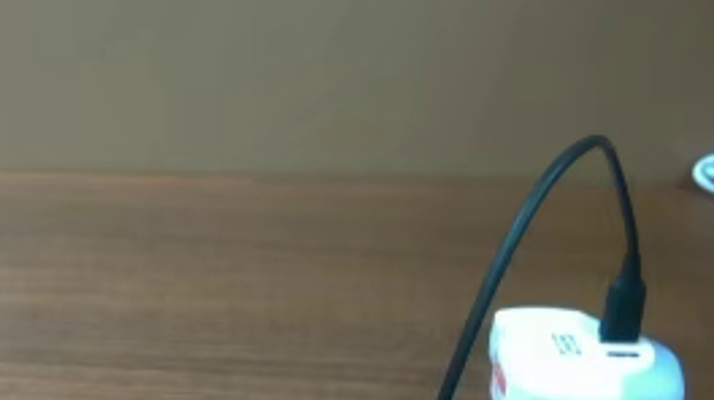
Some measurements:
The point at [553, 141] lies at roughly 66.0 centimeters from the camera.
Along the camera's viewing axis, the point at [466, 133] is 64.9 centimeters out.
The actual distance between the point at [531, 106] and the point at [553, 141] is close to 3.3 centimeters.
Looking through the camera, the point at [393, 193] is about 62.9 centimeters away.
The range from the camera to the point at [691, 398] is 43.6 centimeters.
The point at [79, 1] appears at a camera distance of 57.7 centimeters.
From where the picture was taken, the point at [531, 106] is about 64.6 centimeters away.
